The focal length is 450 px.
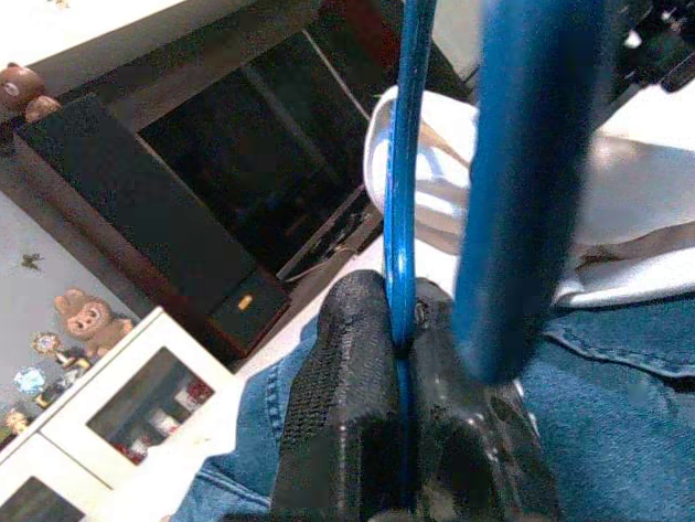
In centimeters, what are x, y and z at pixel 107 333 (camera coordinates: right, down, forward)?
(-74.3, 22.6, 139.3)

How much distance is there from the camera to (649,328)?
7.64 inches

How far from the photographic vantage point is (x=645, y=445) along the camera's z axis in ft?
0.37

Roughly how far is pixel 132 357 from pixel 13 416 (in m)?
0.40

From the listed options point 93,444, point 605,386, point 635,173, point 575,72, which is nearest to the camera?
point 575,72

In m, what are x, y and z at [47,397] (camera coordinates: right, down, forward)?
(-0.785, 0.359, 1.180)

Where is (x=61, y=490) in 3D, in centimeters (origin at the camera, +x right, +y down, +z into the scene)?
(-64.1, 51.4, 101.0)

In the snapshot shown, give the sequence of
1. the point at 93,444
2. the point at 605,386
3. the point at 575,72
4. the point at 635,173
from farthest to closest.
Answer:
the point at 93,444 > the point at 635,173 > the point at 605,386 > the point at 575,72

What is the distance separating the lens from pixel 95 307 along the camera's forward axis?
54.89 inches

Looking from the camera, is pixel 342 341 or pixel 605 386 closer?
pixel 342 341

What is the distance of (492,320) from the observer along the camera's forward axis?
6.6cm

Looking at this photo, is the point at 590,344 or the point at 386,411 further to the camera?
the point at 590,344

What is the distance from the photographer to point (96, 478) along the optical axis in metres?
1.05

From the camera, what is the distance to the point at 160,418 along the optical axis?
4.016 ft

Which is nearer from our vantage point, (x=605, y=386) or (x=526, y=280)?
(x=526, y=280)

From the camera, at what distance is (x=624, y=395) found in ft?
0.55

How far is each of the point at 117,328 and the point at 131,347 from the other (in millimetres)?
316

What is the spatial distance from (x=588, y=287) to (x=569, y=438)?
155mm

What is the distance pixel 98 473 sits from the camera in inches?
41.41

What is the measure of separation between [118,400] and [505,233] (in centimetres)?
126.1

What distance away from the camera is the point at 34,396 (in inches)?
49.55

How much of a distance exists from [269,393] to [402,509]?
17.7cm

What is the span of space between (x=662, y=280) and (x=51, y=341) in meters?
1.54
